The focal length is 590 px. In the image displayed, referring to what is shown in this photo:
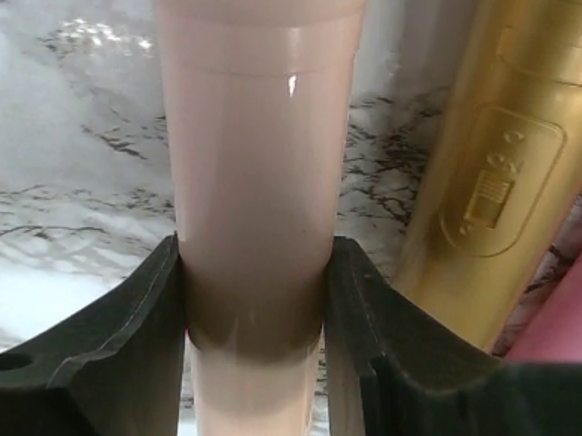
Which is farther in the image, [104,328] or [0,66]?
[0,66]

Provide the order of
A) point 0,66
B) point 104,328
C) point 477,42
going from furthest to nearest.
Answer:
point 0,66, point 477,42, point 104,328

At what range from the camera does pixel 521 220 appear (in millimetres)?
126

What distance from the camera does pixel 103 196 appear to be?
0.522 feet

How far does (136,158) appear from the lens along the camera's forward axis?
0.497ft

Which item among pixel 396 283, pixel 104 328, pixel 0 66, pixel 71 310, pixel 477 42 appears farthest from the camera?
pixel 71 310

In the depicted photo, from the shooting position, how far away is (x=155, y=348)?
3.80 inches

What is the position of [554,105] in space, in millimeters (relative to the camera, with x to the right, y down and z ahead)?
(49, -21, 107)

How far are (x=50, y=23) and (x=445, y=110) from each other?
0.089 m

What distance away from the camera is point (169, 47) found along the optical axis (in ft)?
0.310

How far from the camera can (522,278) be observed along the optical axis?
0.469ft

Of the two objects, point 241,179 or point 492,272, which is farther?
point 492,272

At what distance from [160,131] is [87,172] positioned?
0.024m

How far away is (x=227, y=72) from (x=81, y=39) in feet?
0.186

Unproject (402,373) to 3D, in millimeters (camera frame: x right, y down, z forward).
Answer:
(12, 17, 65)

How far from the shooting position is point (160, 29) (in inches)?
3.74

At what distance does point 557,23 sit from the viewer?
0.097 m

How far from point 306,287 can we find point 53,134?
7.5 centimetres

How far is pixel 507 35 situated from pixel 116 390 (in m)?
0.086

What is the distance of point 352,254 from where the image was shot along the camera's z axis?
126 millimetres

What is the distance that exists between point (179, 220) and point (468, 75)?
6.5 centimetres

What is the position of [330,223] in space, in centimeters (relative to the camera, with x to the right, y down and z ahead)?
(0.8, 0.1, 12.3)

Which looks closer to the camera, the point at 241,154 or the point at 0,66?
the point at 241,154
